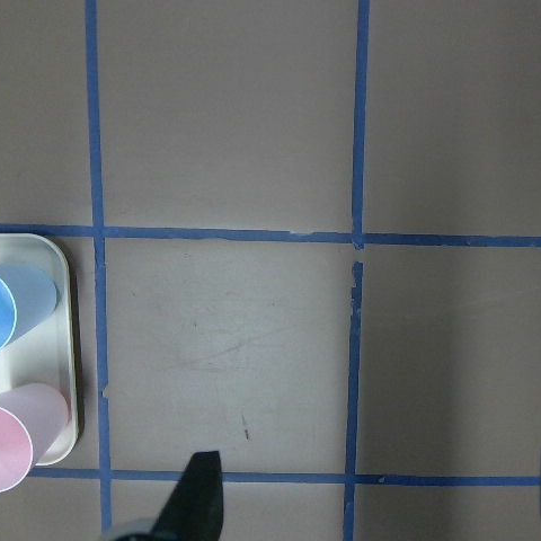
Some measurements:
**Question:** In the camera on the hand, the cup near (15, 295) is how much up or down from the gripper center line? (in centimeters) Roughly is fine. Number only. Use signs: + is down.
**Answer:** -1

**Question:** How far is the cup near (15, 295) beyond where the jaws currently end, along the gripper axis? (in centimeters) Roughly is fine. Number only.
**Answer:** 25

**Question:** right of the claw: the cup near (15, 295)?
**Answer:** No.

